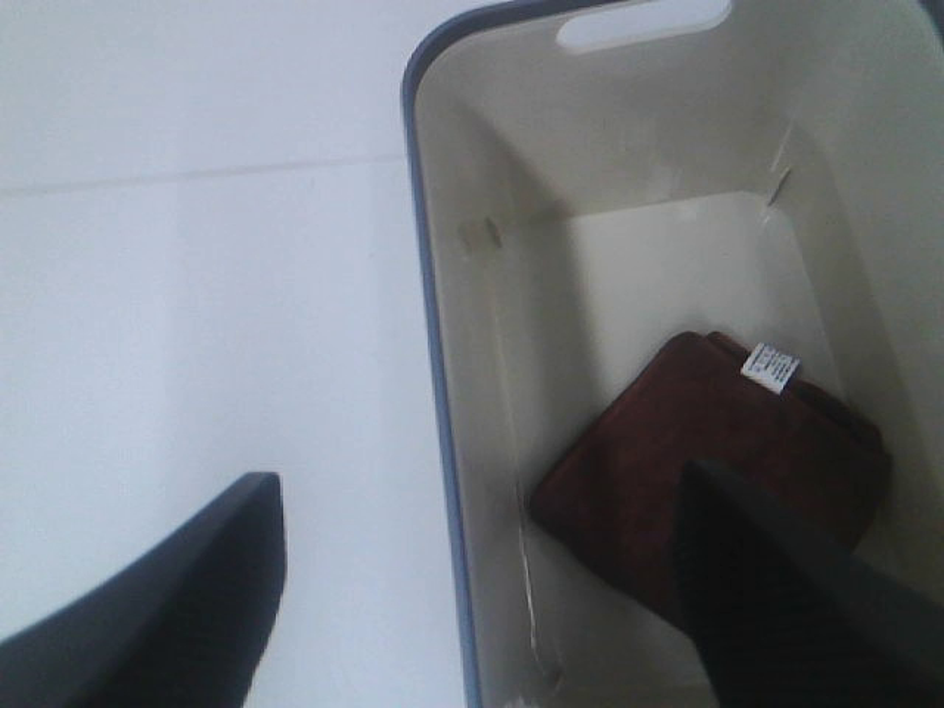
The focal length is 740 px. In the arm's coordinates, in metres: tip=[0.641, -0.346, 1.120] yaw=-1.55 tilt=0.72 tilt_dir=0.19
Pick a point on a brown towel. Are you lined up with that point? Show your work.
Brown towel: at (605, 500)
Spot straight below the gripper: (544, 572)
Offset right in the picture ≈ 0.039 m
Offset up in the picture ≈ 0.039 m
Picture right, in the arm's axes = (cos(yaw), sin(yaw)) = (cos(-1.55), sin(-1.55)) = (0.021, -1.000)
Picture up, in the arm's axes = (-sin(yaw), cos(yaw)) = (1.000, 0.021)
Move = offset right * picture right + offset up * picture up = 0.039 * (0.021, -1.000) + 0.039 * (1.000, 0.021) = (0.040, -0.038) m
New position = tip + move = (0.641, -0.346) + (0.040, -0.038) = (0.681, -0.384) m
Distance to move = sqrt(0.040^2 + (-0.038)^2) = 0.055 m
Lined up (within 0.02 m)? 0.055 >= 0.02, so no
